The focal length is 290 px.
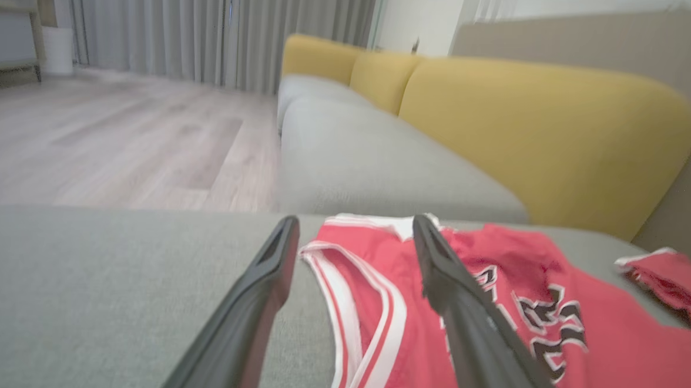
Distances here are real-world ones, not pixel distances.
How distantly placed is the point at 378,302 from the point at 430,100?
122.7 cm

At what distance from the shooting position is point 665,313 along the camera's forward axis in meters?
0.296

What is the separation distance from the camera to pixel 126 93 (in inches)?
87.06

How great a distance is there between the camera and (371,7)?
323.5cm

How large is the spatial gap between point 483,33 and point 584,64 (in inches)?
25.52

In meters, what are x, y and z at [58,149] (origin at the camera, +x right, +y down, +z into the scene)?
(-1.194, -0.187, 1.175)

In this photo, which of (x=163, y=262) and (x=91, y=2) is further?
(x=91, y=2)

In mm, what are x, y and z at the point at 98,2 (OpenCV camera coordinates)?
(-2356, -1831, 2687)

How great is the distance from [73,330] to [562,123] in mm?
890

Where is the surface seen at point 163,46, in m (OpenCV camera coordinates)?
(-1.878, -1.526, 2.977)

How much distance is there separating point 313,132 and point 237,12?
2.918 meters

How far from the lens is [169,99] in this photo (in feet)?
7.412

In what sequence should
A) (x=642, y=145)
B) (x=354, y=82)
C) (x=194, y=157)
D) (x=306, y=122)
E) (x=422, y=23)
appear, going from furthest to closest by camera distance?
1. (x=354, y=82)
2. (x=422, y=23)
3. (x=194, y=157)
4. (x=306, y=122)
5. (x=642, y=145)

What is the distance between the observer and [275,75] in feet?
10.895

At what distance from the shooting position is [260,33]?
10.228ft

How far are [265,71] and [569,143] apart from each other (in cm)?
325.1

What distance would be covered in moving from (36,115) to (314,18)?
260.5 centimetres

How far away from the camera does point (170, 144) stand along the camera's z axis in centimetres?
145.8

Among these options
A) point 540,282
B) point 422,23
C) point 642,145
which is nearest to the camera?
point 540,282

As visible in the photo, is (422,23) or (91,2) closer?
(422,23)

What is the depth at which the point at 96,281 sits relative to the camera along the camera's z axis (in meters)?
0.210

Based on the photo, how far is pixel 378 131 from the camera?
94.1cm

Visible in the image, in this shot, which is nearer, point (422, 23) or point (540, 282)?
point (540, 282)
